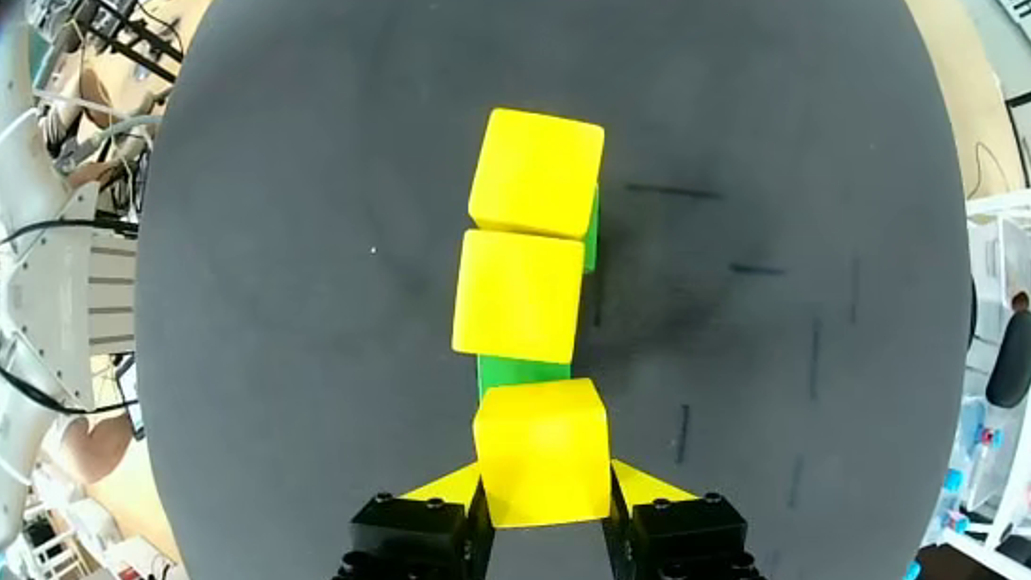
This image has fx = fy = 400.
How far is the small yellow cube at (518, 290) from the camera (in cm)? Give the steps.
True size ≈ 3.0 cm
Opposite edges: (510, 358), (525, 234)
Size in the image = √((525 − 510)² + (358 − 234)²) = 125 px
Depth = focal length × true size ÷ size in the image = 400 × 3.0 ÷ 125 = 9.6 cm
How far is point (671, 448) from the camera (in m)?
0.19
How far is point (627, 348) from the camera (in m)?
0.19
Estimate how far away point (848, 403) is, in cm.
20.2
